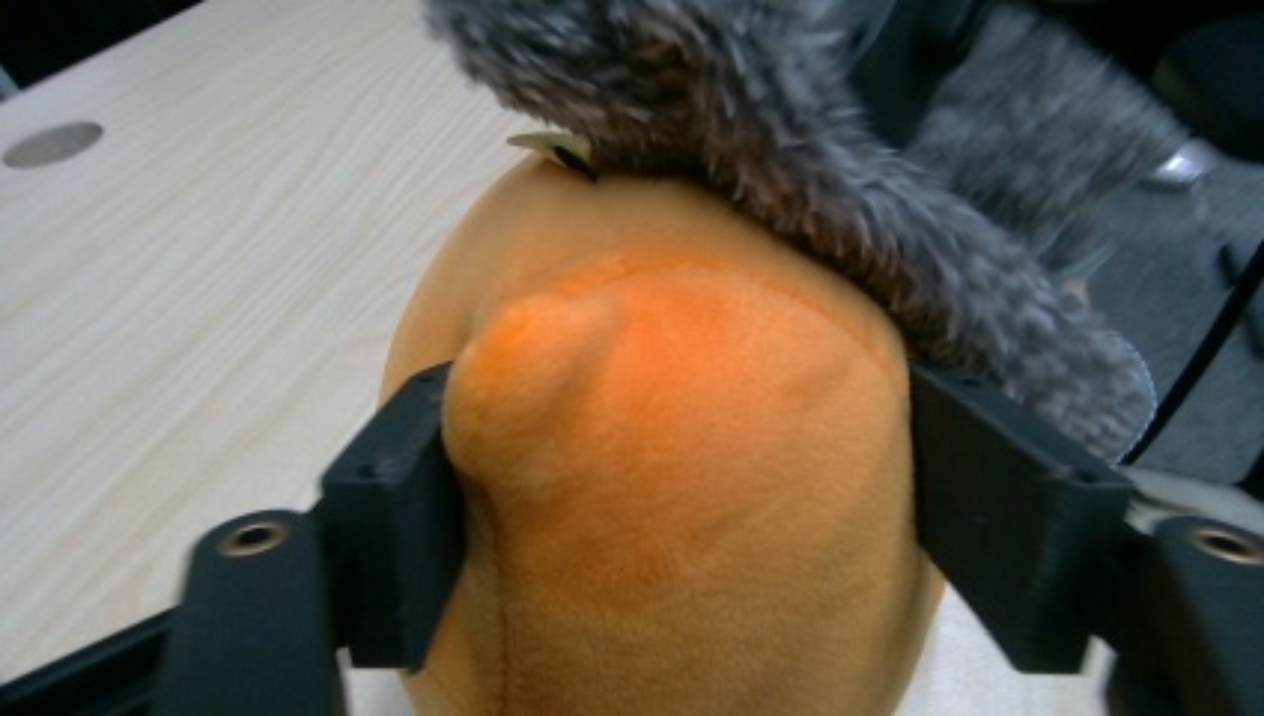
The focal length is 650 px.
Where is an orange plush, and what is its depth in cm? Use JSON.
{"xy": [699, 577], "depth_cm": 7.2}
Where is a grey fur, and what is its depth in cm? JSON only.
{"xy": [749, 67], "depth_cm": 7.6}
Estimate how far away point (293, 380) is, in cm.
23.0
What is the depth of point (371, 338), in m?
0.24
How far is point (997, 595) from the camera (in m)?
0.07
